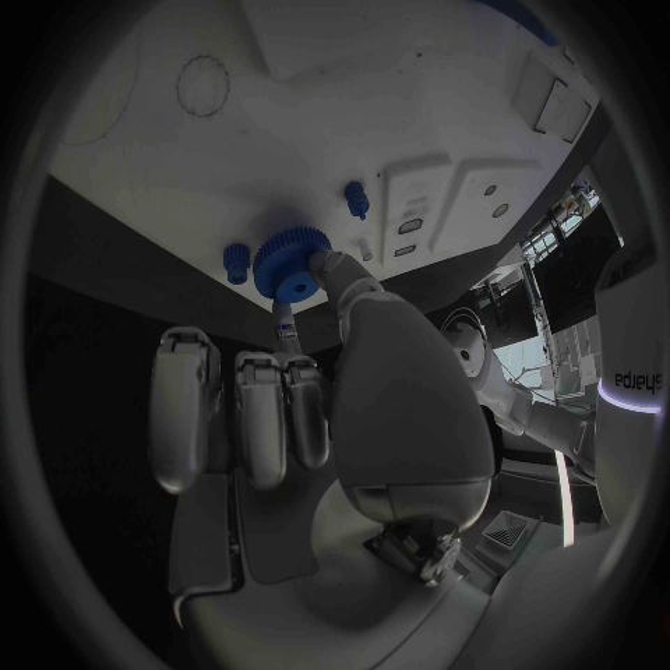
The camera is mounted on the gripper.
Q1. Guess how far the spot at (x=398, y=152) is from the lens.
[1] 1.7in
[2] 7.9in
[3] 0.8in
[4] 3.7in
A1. [4]

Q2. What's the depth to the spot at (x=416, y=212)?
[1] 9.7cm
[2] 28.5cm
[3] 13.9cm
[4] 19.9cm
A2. [3]

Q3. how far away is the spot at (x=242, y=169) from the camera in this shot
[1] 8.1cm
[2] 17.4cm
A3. [1]

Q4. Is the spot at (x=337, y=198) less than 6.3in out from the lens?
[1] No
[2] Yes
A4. [2]

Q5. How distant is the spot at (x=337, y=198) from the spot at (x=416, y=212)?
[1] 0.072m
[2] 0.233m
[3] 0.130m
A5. [1]

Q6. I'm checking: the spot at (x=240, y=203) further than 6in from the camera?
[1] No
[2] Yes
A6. [1]

